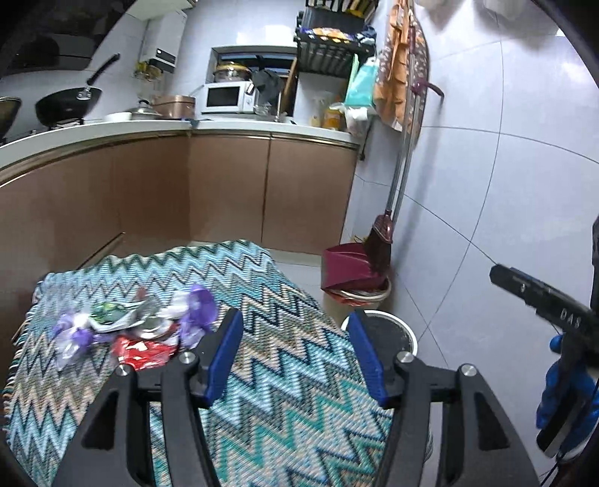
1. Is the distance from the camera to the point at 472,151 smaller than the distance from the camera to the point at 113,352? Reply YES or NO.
NO.
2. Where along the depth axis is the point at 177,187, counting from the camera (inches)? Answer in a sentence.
It's 40.9 in away.
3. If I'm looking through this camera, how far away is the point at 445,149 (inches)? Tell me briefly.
Close to 22.7 in.
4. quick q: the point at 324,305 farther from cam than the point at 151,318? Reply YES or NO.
YES.
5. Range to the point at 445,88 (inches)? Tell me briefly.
About 20.2 in from the camera.
